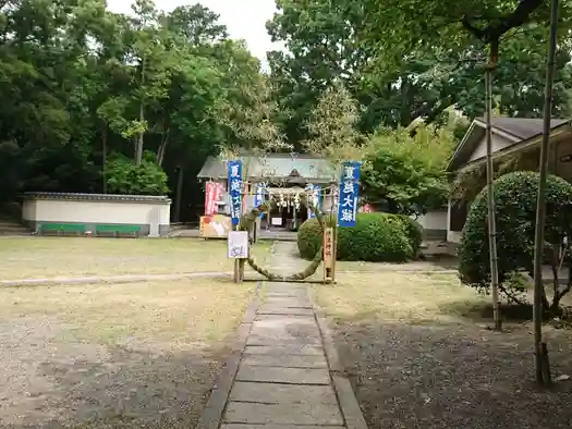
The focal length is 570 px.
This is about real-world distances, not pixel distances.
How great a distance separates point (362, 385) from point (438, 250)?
17690 millimetres

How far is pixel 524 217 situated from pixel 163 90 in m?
26.2

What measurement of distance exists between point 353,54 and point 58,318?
25836 millimetres

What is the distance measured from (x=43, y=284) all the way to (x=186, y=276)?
3.03 meters

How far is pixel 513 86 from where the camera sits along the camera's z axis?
26.3m

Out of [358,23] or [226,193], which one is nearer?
[358,23]

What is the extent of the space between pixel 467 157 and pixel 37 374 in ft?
57.2

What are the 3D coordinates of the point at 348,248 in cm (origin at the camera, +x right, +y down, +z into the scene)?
(190, 105, 1745)

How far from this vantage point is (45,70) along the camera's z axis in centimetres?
2863

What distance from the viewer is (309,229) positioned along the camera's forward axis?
1811 centimetres

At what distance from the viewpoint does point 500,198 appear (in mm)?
7390

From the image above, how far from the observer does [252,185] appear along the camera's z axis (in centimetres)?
1461

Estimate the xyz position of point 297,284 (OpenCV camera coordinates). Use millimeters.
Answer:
(247, 1437, 11708)

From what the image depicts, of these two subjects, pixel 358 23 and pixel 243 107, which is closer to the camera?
pixel 358 23

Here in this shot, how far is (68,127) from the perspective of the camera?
1150 inches

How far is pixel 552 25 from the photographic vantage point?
14.0ft

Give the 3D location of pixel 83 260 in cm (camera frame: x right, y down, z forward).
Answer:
(-563, 129, 1607)

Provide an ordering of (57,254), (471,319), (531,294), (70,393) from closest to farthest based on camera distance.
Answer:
1. (70,393)
2. (471,319)
3. (531,294)
4. (57,254)

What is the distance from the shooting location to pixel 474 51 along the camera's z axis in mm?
11241

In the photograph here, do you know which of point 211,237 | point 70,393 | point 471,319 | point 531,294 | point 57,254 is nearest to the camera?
point 70,393

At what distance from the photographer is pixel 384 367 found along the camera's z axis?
17.6 feet

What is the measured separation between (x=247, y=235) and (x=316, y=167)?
20.9 metres

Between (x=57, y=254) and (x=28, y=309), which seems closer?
(x=28, y=309)
